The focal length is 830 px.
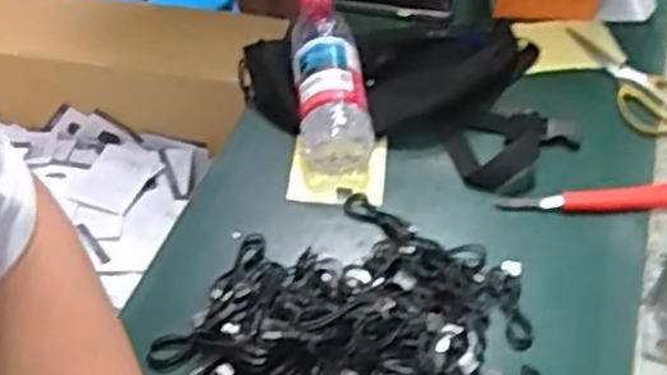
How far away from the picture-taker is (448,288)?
66.6 centimetres

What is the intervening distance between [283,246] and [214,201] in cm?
9.2

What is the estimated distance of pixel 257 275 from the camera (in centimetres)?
67.1

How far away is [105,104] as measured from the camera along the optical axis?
100.2 cm

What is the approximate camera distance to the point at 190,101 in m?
0.965

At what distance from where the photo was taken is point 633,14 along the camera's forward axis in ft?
3.121

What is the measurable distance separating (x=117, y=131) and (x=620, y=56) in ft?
1.953

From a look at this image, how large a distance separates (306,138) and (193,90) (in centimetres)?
23.9

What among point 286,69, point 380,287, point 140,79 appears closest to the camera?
point 380,287

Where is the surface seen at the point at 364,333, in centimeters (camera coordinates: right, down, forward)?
(2.1, 10.1, 57.6)

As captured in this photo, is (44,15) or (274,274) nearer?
(274,274)

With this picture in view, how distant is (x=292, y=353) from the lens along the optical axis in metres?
0.572

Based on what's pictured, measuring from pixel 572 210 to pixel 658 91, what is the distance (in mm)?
203

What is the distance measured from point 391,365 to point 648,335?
222 millimetres

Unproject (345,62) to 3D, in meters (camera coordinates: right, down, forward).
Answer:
(0.011, -0.119, 0.781)

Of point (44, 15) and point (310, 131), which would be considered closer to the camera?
point (310, 131)

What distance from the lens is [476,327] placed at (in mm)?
642

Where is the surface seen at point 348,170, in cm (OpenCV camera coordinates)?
(1.4, -1.5, 76.8)

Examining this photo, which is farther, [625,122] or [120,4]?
[120,4]

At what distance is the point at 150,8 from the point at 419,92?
15.77 inches

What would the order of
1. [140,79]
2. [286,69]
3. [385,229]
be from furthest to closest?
[140,79]
[286,69]
[385,229]

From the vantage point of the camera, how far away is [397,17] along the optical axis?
0.930 meters

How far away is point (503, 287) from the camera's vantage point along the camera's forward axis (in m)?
0.681
